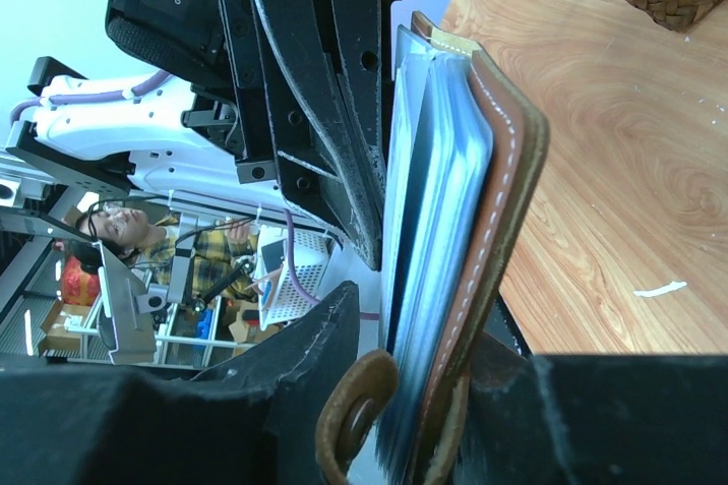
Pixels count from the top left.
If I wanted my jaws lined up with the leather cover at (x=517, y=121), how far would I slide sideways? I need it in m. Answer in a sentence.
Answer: Seen from the wrist camera, the leather cover at (x=517, y=121) is offset from the fingertips by 0.020 m to the right.
